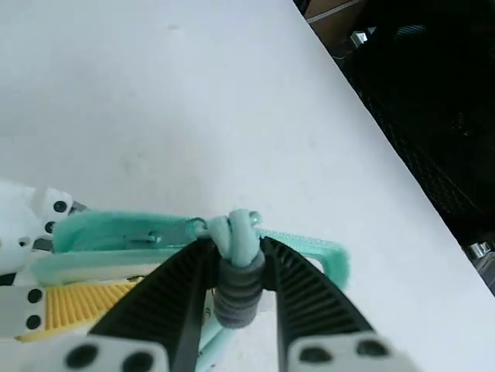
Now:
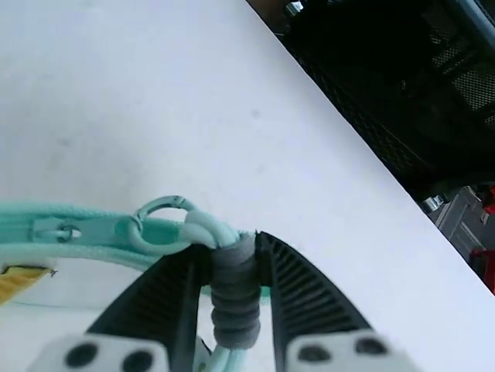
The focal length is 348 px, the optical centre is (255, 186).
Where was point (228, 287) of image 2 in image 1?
moved
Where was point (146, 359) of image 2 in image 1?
on the gripper
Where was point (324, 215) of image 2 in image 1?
[372, 279]
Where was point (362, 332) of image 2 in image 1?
on the gripper
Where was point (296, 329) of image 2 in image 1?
on the gripper
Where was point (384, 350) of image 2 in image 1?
on the gripper
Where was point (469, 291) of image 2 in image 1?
out of view
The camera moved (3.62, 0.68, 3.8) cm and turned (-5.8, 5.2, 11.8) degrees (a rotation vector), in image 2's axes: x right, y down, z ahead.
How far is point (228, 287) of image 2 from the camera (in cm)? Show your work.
Same point in image 1: it moved, so can't triangulate
Depth ≈ 12.2 cm
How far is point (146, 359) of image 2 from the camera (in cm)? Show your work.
Same point in image 1: it moves with the camera, so can't triangulate
Depth ≈ 7.3 cm
